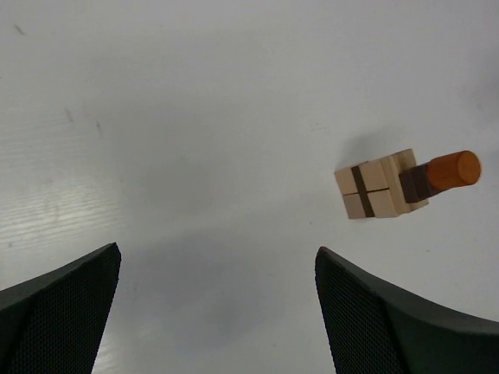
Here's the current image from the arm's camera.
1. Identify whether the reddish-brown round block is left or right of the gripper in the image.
right
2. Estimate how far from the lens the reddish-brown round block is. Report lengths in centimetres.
~27.8 centimeters
